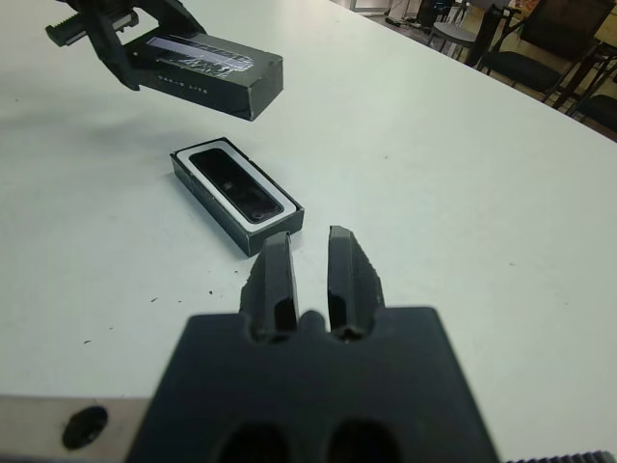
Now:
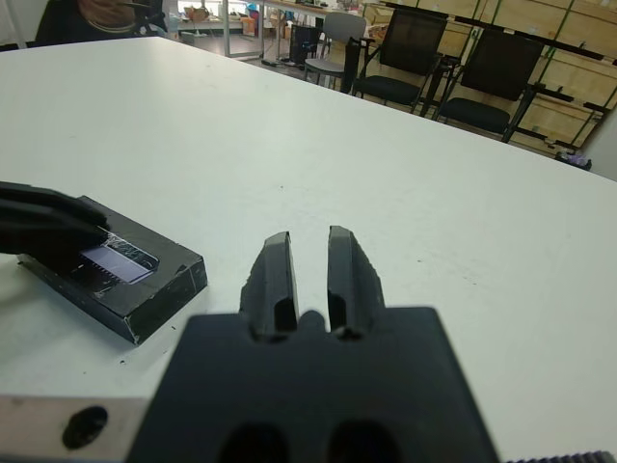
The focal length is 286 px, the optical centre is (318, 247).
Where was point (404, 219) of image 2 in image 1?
[504, 216]
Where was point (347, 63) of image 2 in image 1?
[481, 32]
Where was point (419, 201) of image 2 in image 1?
[527, 201]
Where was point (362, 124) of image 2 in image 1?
[485, 107]
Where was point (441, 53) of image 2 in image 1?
[598, 39]
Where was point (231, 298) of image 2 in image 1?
[323, 245]
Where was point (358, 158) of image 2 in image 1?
[470, 142]
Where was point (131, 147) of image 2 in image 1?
hidden
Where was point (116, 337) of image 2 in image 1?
[237, 248]
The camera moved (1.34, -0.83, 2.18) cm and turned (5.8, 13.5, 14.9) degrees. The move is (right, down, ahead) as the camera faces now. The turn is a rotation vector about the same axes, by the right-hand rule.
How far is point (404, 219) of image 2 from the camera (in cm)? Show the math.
Match in image 1: (504, 216)
Lens distortion: small
Without the rotation = (504, 216) rotated by (-5.8, -13.5, -14.9) degrees = (410, 214)
Parallax in x = 410 - 404 = 6 px, too small to triangulate
Depth ≈ 28.9 cm
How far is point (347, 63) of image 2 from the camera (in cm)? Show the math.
Match in image 1: (481, 32)
Lens distortion: small
Without the rotation = (481, 32) rotated by (-5.8, -13.5, -14.9) degrees = (347, 66)
Parallax in y = 66 - 63 = 3 px, too small to triangulate
Depth ≈ 238.5 cm
